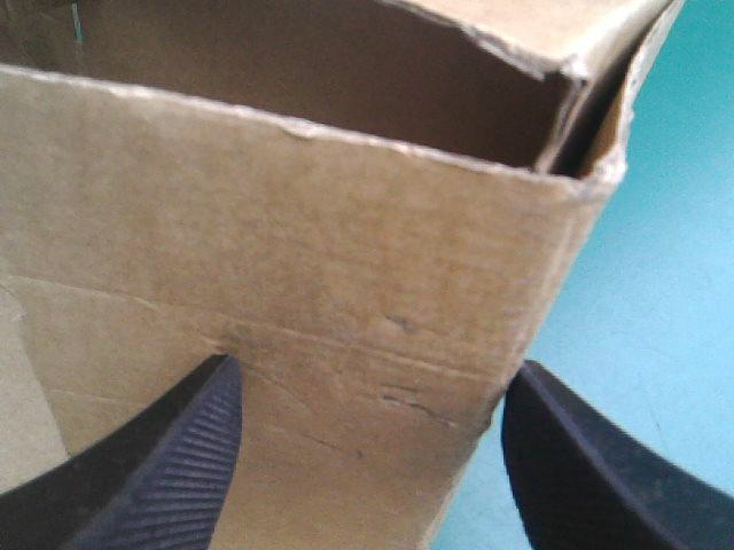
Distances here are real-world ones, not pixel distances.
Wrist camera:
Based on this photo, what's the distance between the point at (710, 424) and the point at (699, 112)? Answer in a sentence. Taking depth into account, the point at (710, 424) and the point at (699, 112) are 0.19 metres apart.
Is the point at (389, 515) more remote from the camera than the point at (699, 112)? Nope.
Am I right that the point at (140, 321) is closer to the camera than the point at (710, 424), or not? Yep.
